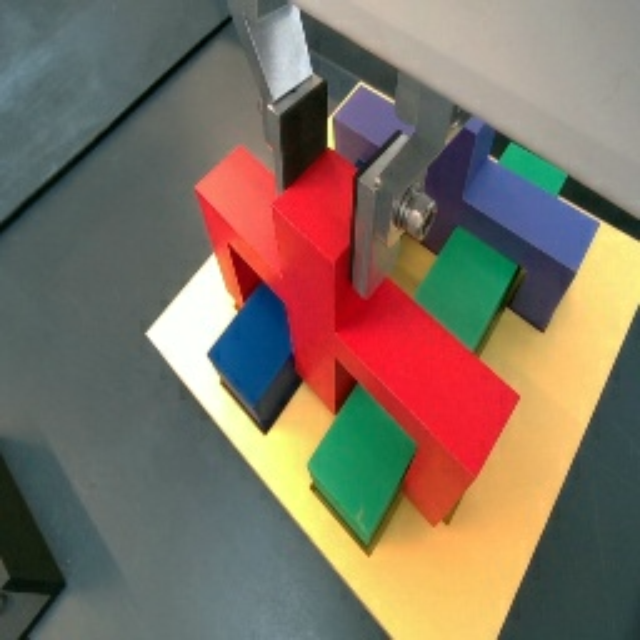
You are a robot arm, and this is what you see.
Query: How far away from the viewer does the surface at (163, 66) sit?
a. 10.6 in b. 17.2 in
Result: b
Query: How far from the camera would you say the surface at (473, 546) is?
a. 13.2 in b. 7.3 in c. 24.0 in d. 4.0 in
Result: b
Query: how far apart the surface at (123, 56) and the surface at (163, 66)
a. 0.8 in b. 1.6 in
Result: b
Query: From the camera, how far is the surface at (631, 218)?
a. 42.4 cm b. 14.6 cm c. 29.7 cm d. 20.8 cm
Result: c
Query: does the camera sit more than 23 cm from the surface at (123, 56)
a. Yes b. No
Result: a
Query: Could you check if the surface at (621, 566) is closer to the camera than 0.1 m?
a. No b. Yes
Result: a
